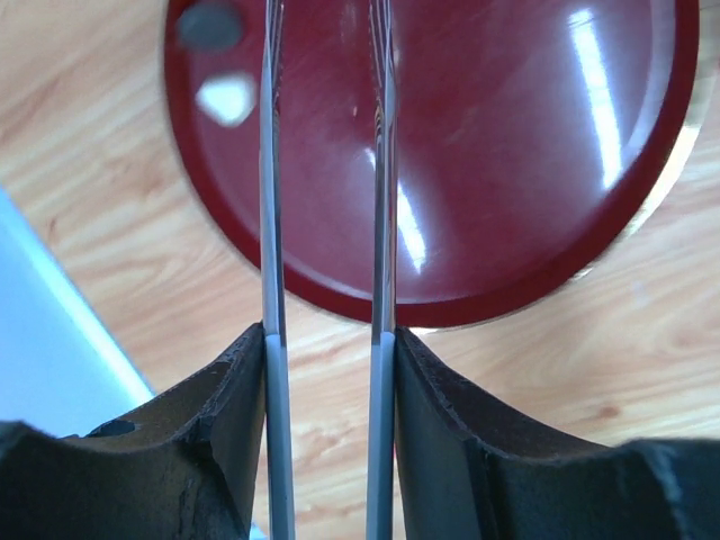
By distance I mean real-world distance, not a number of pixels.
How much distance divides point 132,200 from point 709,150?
37.7cm

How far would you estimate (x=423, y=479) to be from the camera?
92mm

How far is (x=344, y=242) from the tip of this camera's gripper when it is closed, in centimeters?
19.6

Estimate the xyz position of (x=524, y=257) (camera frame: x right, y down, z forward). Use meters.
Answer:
(0.111, -0.009, 0.335)

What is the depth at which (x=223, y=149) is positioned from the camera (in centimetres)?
31.9

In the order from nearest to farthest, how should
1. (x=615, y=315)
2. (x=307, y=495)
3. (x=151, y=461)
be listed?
1. (x=151, y=461)
2. (x=615, y=315)
3. (x=307, y=495)

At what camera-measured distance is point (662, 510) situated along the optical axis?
0.110 ft

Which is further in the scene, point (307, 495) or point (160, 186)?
point (307, 495)

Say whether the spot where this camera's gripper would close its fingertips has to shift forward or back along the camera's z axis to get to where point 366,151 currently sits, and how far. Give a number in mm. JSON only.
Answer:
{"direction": "forward", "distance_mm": 164}

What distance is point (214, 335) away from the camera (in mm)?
387

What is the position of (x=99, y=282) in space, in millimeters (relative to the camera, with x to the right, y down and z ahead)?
(-207, 10, 373)

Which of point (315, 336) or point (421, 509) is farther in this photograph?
point (315, 336)

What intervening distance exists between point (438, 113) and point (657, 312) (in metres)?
0.210

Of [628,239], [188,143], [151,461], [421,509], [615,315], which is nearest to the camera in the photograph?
[151,461]

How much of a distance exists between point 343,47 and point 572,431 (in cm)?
33.9

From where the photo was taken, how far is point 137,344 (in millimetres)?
396

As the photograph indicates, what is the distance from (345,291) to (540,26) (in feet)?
0.669

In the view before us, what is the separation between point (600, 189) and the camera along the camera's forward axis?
31.1 centimetres

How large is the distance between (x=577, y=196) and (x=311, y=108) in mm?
177

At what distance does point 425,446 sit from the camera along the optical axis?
0.091m

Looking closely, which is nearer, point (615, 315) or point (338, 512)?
point (615, 315)

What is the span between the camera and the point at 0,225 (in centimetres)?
40.4

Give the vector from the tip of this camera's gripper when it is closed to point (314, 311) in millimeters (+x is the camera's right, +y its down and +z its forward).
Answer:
(-26, 12, 222)

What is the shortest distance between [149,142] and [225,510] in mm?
301

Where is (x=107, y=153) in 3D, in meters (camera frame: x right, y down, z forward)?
(-0.176, -0.081, 0.328)

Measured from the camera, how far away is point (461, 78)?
291mm

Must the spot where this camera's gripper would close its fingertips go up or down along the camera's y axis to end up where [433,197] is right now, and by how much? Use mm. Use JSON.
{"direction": "up", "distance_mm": 66}
